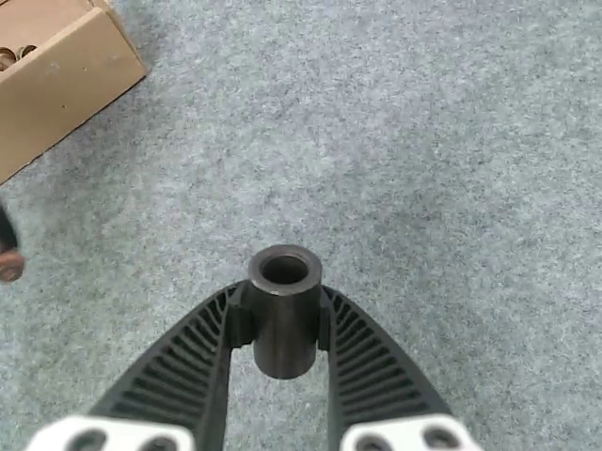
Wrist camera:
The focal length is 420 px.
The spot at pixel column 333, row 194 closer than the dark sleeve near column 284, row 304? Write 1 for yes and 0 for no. 0
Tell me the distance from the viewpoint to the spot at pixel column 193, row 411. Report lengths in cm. 8.2 cm from the camera.
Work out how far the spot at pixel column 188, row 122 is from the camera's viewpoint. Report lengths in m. Looks like 0.333 m.
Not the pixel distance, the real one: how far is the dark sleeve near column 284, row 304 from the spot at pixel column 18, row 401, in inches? About 10.0 in apart.
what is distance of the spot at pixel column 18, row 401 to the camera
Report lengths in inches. About 10.6 in.
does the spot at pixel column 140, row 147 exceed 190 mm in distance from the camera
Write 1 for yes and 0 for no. 1
